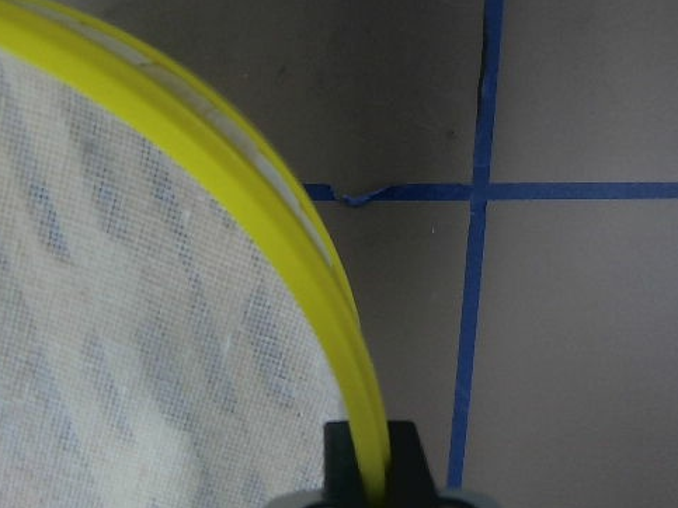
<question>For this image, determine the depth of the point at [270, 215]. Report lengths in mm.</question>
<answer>115 mm</answer>
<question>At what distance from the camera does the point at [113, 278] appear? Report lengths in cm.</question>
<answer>16.7 cm</answer>
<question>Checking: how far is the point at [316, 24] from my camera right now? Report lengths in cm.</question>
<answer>33.4 cm</answer>
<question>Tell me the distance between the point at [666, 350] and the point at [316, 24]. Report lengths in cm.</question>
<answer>29.5 cm</answer>
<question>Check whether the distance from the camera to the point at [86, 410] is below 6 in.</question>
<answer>no</answer>
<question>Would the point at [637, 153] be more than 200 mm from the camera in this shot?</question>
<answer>yes</answer>
